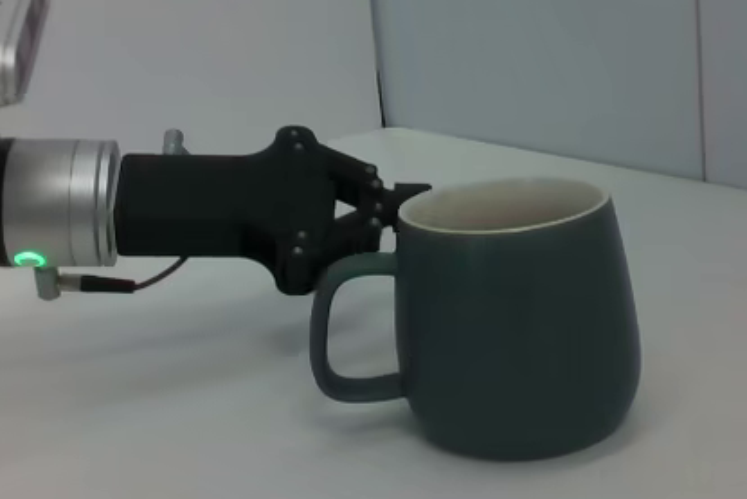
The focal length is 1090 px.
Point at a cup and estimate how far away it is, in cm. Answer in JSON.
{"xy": [513, 308], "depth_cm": 39.3}
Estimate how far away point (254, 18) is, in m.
0.994
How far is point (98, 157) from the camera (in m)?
0.474
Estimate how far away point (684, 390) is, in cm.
44.6
